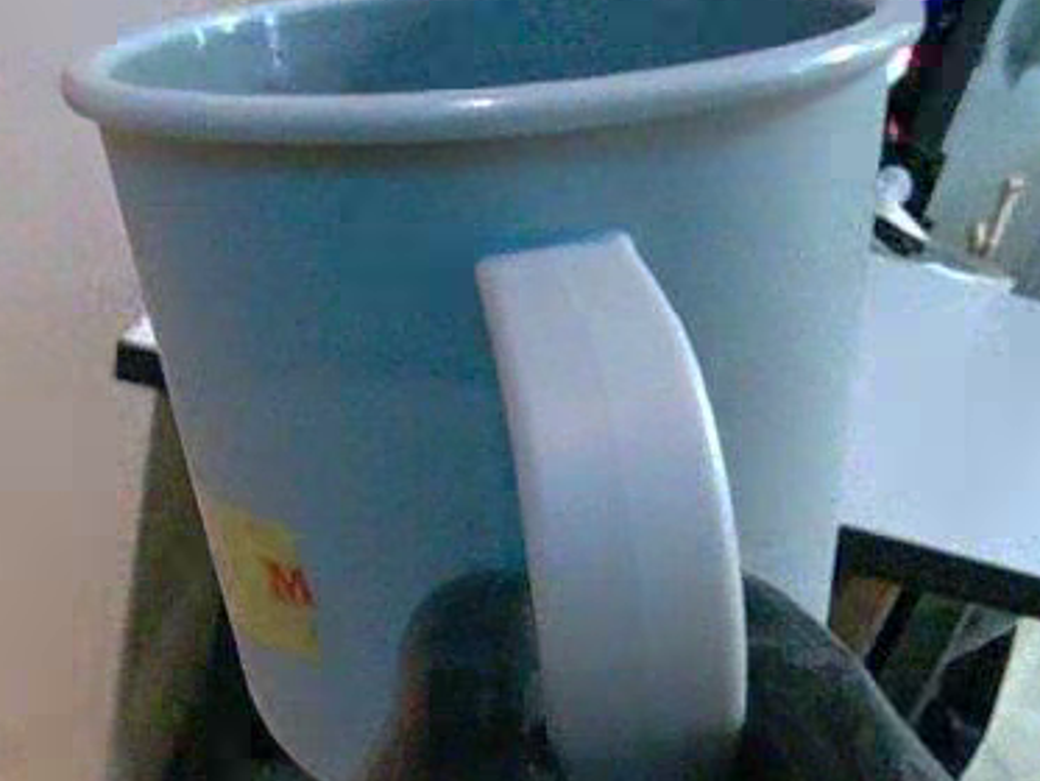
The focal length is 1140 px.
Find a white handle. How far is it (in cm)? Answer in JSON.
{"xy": [634, 562], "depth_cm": 6.8}
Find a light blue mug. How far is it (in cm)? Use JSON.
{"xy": [503, 249], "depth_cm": 8.5}
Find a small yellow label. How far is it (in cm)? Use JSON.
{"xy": [269, 589], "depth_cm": 12.1}
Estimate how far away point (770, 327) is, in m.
0.101
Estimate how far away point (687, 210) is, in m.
0.087
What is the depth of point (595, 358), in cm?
7.4
